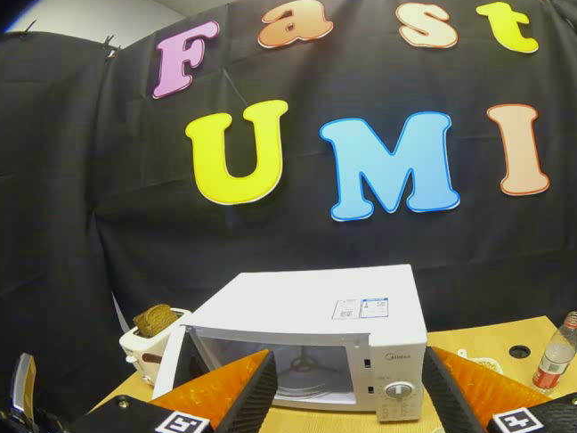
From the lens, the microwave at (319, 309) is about 43.8 cm away.
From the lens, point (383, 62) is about 65.2 cm away.
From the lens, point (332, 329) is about 37.2 cm away.
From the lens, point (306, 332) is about 37.3 cm away.
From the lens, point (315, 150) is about 72.9 cm away.
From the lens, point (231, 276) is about 83.9 cm away.
